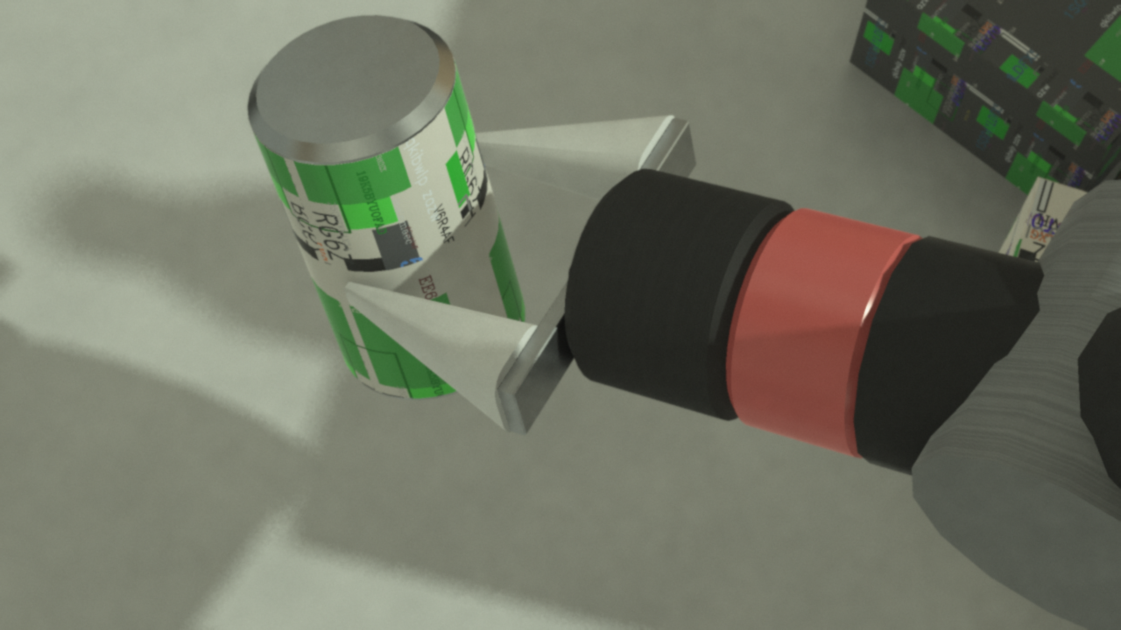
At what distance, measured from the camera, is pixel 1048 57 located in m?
0.875

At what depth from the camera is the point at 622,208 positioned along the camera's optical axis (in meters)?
0.600

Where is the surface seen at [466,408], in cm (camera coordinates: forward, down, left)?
(89.1, 4.1, 4.2)

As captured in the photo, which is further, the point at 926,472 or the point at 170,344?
the point at 170,344

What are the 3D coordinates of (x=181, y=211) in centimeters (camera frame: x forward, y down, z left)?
(92.6, -4.8, 17.4)

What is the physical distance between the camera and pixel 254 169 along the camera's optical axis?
93.5cm

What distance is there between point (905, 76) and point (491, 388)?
1.325 ft

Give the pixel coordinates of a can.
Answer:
[383,184]

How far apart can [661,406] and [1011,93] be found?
205 mm

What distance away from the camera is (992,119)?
2.971 ft

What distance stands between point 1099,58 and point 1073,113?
0.030 meters

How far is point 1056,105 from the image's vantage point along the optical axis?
0.866m

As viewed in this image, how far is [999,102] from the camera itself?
0.891 m

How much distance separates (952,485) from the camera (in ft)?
1.791

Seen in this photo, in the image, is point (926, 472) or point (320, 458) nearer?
point (926, 472)

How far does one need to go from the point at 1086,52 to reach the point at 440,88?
0.377 meters

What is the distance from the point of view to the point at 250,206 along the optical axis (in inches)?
36.52

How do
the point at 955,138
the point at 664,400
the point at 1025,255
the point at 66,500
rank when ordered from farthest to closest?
1. the point at 955,138
2. the point at 66,500
3. the point at 1025,255
4. the point at 664,400
